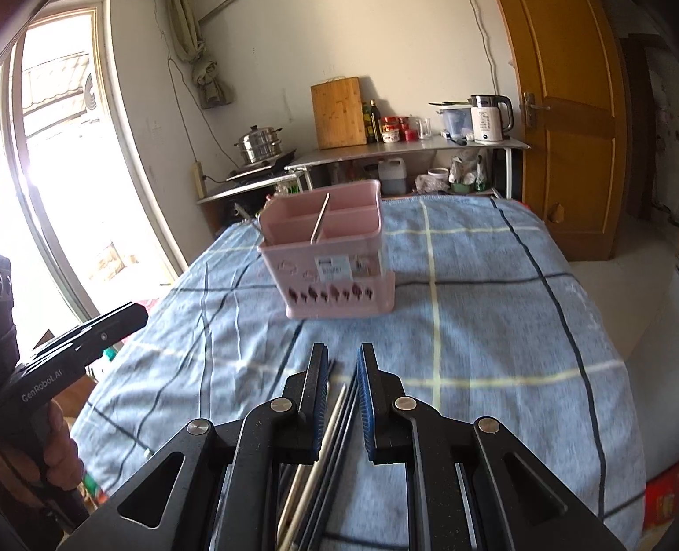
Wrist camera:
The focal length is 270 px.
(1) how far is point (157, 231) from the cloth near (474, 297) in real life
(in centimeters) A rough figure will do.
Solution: 161 cm
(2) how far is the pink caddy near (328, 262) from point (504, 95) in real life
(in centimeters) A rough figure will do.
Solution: 168 cm
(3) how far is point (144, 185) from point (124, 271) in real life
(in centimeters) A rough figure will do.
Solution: 279 cm
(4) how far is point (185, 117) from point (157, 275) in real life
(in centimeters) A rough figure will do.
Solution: 145 cm
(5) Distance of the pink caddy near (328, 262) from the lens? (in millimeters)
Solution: 302 mm
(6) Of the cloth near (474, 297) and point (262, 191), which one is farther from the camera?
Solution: point (262, 191)
